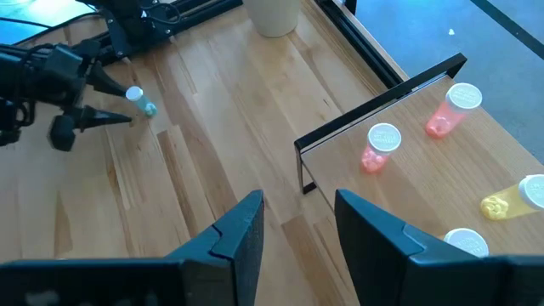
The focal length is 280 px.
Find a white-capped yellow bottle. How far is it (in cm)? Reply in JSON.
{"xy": [518, 201], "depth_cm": 21.1}
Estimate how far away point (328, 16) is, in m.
0.558
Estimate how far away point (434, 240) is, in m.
0.066
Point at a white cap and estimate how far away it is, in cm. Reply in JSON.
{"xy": [463, 238], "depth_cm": 19.2}
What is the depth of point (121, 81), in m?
0.556
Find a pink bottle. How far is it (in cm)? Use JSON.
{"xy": [463, 96], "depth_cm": 23.6}
